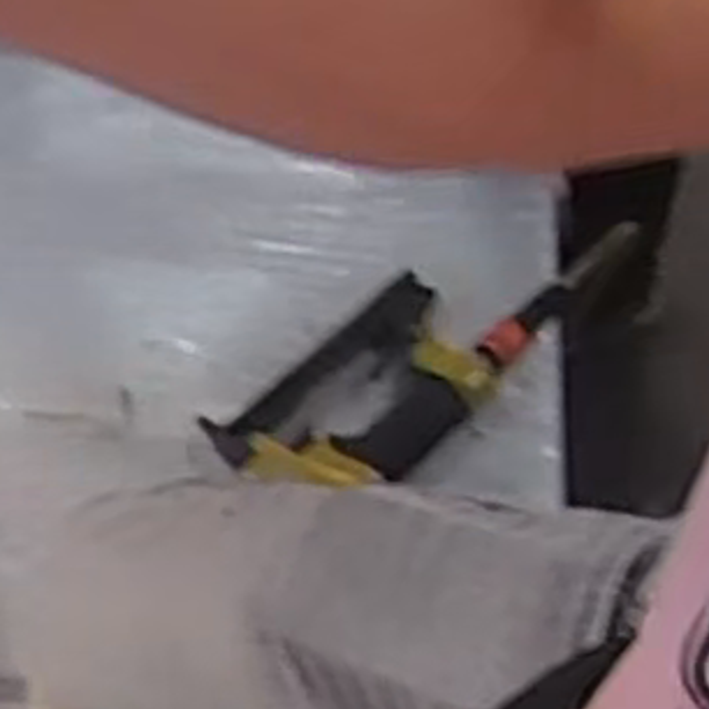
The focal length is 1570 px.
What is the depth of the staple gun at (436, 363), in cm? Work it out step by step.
Edge pixels: (262, 479), (622, 225)
Actual span ≈ 28.6 cm
Span in pixels = √((622 − 262)² + (479 − 225)²) = 441 px
Distance from the camera = focal length × actual span / span in pixels = 1570 × 28.6 / 441 = 101.8 cm
